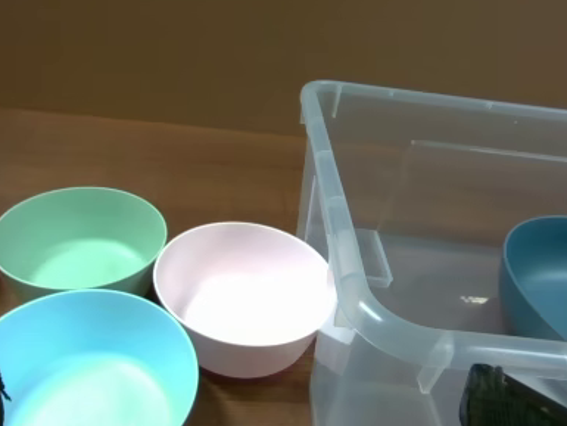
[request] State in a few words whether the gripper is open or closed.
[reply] open
[request] I'd like to know which is nearer the camera: the surface at (155, 363) or the surface at (190, 257). Reply in plain English.
[reply] From the camera's viewpoint, the closer of the surface at (155, 363) and the surface at (190, 257) is the surface at (155, 363).
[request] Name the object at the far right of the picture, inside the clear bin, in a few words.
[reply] a dark blue bowl
[request] Which is farther from the spot the photo was taken from, the surface at (483, 143) or the light blue bowl near (81, 385)? Reply in plain English.
[reply] Given the surface at (483, 143) and the light blue bowl near (81, 385), the farther one from the lens is the surface at (483, 143).
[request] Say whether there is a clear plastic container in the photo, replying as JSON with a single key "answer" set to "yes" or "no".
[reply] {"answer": "yes"}
[request] the depth at the surface at (349, 319) (centimetres)? Reply in plain English.
[reply] From the lens, the surface at (349, 319) is about 17.0 centimeters away.
